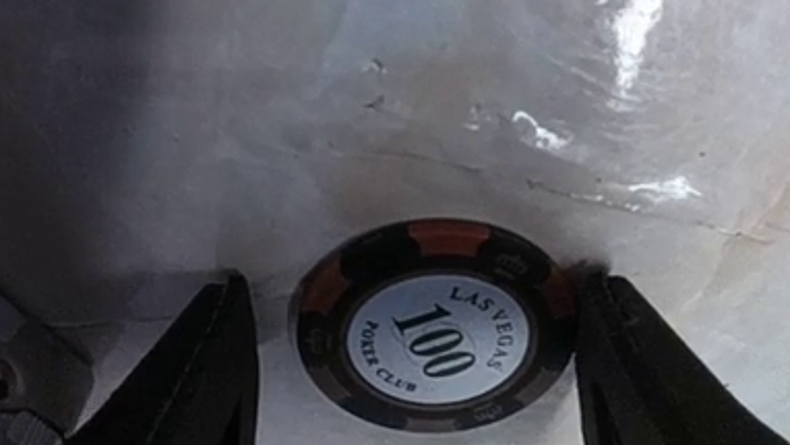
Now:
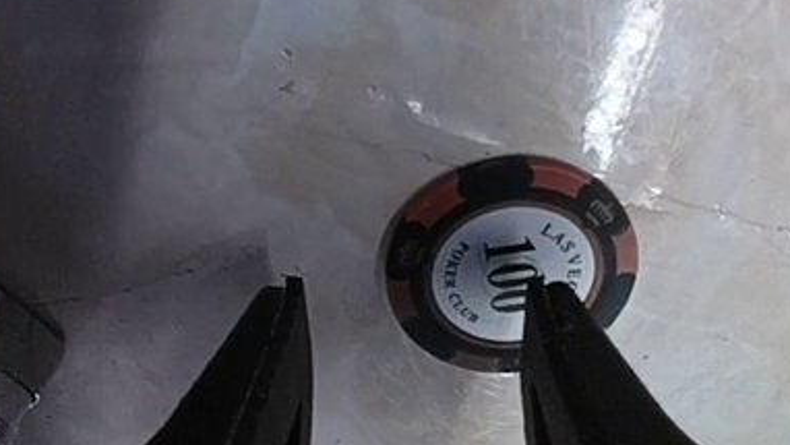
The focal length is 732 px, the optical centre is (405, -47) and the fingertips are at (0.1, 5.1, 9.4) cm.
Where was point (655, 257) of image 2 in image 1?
[753, 286]
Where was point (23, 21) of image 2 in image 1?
[52, 15]
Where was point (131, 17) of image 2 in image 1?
[188, 16]
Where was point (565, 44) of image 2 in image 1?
[696, 62]
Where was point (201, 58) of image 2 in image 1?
[273, 67]
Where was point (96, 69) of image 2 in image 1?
[142, 74]
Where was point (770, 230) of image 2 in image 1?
out of view
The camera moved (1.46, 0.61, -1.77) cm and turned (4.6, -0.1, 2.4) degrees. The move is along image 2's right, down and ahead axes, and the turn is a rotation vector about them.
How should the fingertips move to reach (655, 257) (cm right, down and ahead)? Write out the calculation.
Same point in image 1: (753, 286)
Lens distortion: too large to triangulate
Depth: about 10.8 cm
Right of the camera: about 4.1 cm
Down from the camera: about 5.0 cm
From the fingertips = (right, down, depth) - fingertips = (4.1, 5.0, 10.8) - (0.1, 5.1, 9.4) = (4.0, -0.1, 1.4) cm
Would the fingertips close on that exact spot? maybe
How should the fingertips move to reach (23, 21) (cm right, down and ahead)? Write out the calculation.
Same point in image 1: (52, 15)
Lens distortion: significant, but it mostly cancels in the depth
Without the rotation = (52, 15) rotated by (-4.6, 0.1, -2.4) degrees = (54, 90)
Shift in y = 90 - 21 = 69 px
Pixels from centre = 90 - (-47) = 137 px
Depth = (focal length * move down - pixels from centre * move ahead) / shift = (732 * 0.61 - 137 * (-1.77)) / 69 = (446.52 - (-242.49)) / 69 = 689.01 / 69 = 10.0 cm
Right of the camera: about -5.8 cm
Down from the camera: about 1.0 cm
From the fingertips = (right, down, depth) - fingertips = (-5.8, 1.0, 10.0) - (0.1, 5.1, 9.4) = (-5.9, -4.1, 0.6) cm
Would the fingertips close on that exact spot? no
